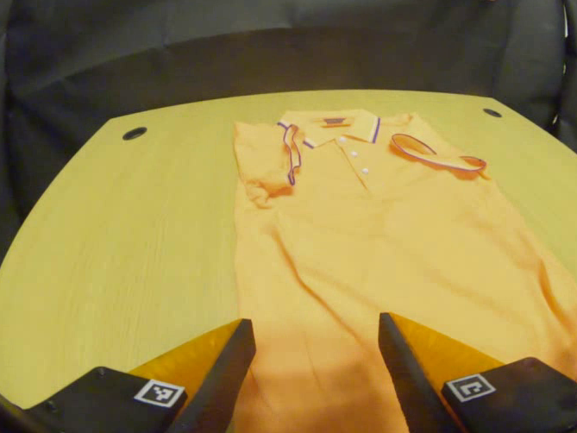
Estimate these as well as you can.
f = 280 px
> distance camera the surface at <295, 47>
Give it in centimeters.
Its depth is about 53.8 centimeters.
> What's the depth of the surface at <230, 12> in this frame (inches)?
Looks like 17.9 inches.
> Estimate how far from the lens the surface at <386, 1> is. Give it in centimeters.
That's 44.4 centimeters.
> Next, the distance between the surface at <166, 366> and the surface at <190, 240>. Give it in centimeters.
20.5 centimeters
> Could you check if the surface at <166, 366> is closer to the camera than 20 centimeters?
yes
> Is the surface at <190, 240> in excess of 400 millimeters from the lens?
no
